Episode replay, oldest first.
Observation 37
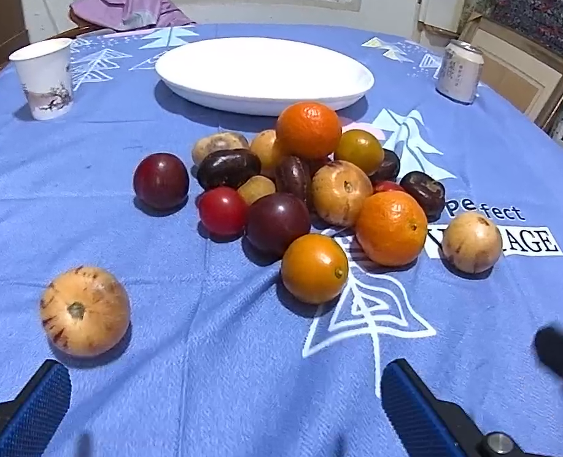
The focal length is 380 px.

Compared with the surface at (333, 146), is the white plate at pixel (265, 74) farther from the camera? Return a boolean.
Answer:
true
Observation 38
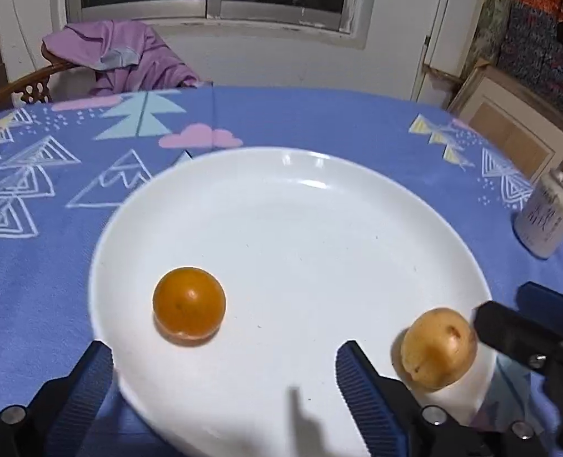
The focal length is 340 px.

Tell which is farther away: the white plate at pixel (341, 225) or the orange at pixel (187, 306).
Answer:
The white plate is further away.
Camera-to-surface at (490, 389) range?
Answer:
Maybe 19.0 centimetres.
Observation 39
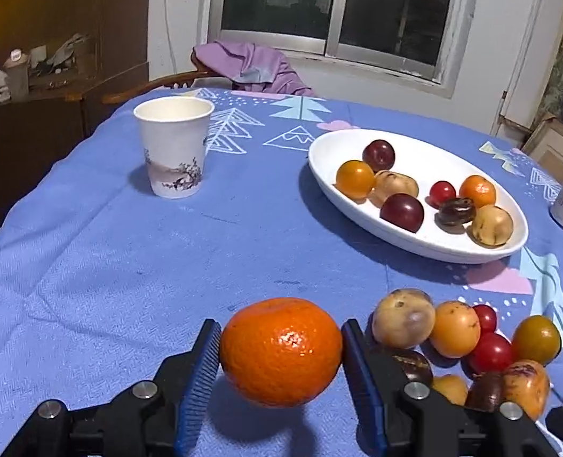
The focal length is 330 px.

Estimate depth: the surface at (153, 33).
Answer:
It's about 117.7 centimetres away.
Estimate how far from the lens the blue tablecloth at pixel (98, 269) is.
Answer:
About 21.2 centimetres.
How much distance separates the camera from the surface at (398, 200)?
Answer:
I'd say 26.3 centimetres.
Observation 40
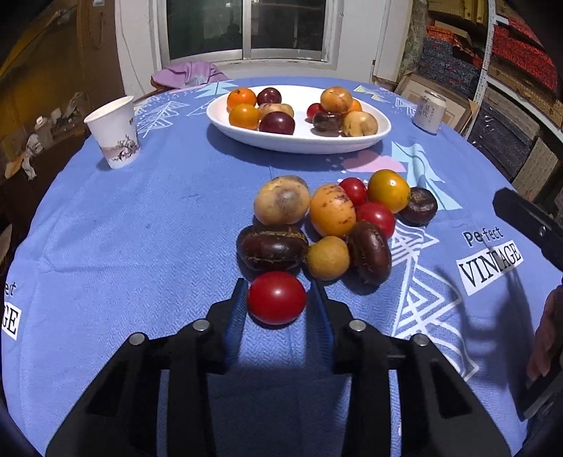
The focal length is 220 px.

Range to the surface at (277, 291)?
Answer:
About 10.5 centimetres.
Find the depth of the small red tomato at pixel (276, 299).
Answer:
About 10.4 centimetres.
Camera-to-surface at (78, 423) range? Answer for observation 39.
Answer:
Roughly 6.2 centimetres.
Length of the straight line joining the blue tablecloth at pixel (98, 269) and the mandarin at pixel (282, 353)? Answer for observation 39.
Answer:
It's about 17.6 centimetres.
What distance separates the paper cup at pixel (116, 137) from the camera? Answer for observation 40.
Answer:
19.3 centimetres.
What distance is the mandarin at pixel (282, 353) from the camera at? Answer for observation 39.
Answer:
About 9.8 centimetres.
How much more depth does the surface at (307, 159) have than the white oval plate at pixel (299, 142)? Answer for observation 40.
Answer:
4.5 centimetres, approximately.
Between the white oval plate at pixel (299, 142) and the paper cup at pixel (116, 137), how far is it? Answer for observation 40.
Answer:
roughly 22.2 centimetres
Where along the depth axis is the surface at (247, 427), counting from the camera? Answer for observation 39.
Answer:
Depth: 14.7 centimetres.
